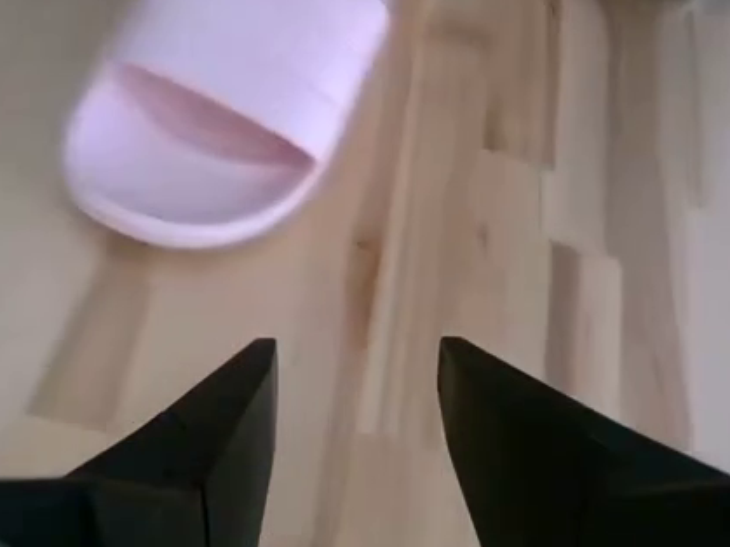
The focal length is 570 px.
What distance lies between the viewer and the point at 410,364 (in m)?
0.25

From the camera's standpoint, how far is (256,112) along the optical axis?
0.21m

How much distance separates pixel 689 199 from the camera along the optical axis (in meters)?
0.34

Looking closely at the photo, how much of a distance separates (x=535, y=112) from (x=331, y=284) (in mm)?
157

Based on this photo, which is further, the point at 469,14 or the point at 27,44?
the point at 469,14

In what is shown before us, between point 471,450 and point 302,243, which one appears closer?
point 471,450

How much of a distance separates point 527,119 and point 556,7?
85mm

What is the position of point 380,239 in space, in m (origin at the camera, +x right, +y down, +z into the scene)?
(0.007, -0.016, 0.265)

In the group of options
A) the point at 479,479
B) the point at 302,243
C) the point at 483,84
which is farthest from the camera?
the point at 483,84

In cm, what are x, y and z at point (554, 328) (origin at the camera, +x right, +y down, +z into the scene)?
(9.2, 2.7, 28.5)

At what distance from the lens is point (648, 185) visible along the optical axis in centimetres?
33.1

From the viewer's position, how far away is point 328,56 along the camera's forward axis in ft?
0.73

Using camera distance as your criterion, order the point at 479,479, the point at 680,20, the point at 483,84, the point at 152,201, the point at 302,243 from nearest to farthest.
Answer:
the point at 479,479 < the point at 152,201 < the point at 302,243 < the point at 483,84 < the point at 680,20

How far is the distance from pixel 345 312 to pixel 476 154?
113 mm

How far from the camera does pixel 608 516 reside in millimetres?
59

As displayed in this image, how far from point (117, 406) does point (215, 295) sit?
5.8cm

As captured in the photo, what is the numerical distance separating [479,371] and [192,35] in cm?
17.4

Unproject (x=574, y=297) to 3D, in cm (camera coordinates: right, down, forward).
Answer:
(10.4, 1.2, 29.4)

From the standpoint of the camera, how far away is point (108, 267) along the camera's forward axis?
0.22m

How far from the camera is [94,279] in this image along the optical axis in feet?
0.71

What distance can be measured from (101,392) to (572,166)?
0.852ft

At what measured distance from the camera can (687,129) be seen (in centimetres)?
35.3

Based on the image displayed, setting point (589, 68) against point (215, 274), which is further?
point (589, 68)
